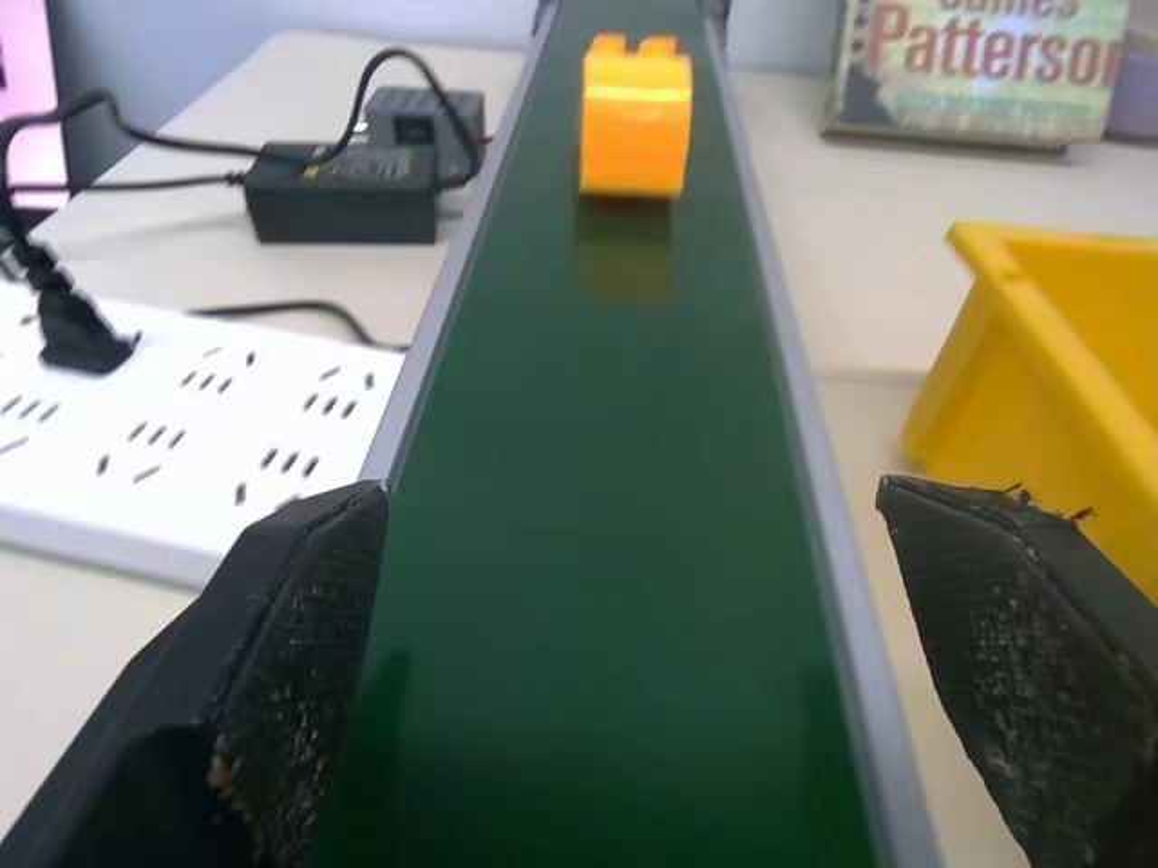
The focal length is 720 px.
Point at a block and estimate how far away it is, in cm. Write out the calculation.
Position in the image: (637, 116)
Edges: (582, 114), (692, 120)
Size in pixels = sqrt((692 - 582)^2 + (120 - 114)^2) = 110 px
Actual size: about 3.5 cm
Depth = focal length * actual size / size in pixels = 720 * 3.5 / 110 = 22.9 cm
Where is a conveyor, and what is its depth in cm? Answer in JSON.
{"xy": [626, 543], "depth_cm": 13.9}
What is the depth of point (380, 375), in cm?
23.5
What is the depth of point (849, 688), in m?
0.118
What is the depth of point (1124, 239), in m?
0.214
